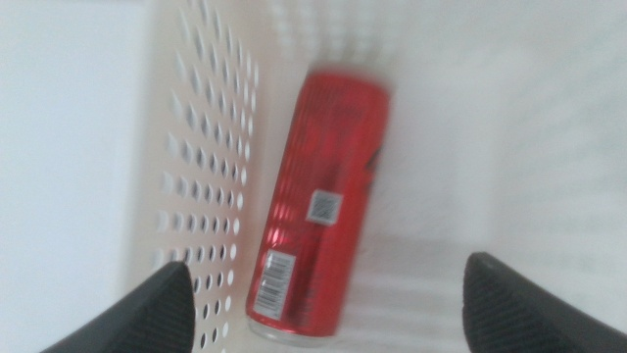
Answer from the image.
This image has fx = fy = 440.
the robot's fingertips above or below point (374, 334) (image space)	Above.
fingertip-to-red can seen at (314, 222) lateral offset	Left by 0.3 cm.
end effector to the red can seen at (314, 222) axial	10.1 cm.
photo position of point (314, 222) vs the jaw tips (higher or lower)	Higher.
